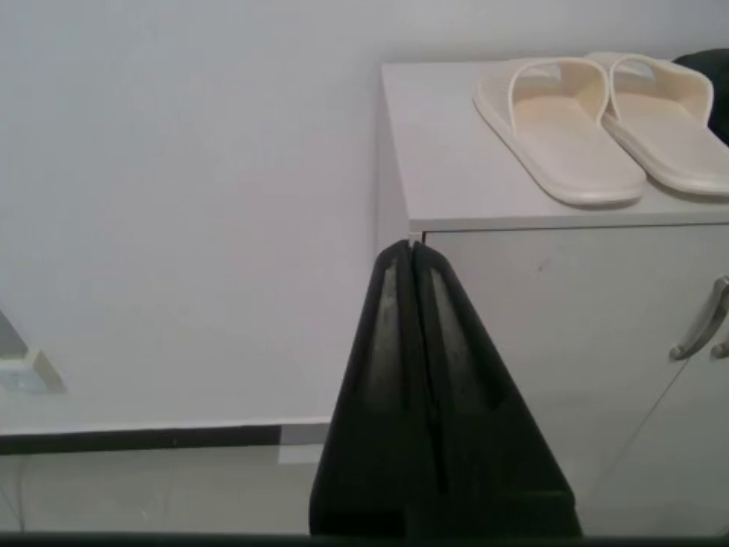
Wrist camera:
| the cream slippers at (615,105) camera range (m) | 0.42 |
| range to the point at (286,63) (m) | 0.58 |
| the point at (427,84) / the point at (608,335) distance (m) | 0.31 |
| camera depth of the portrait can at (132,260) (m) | portrait can not found |
